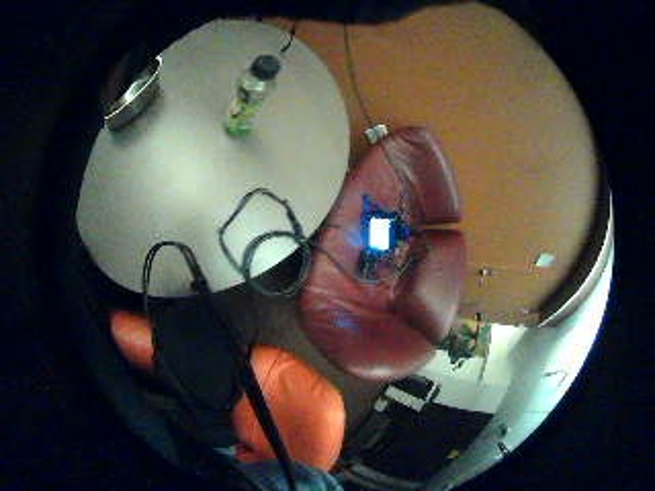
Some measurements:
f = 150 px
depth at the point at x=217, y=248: 263mm
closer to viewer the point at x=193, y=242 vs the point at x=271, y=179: the point at x=193, y=242
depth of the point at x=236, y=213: 281mm
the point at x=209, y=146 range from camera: 240mm
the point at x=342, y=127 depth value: 471mm
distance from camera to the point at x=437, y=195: 661mm
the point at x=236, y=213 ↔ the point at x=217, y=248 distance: 80mm
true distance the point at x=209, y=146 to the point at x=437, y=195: 886mm
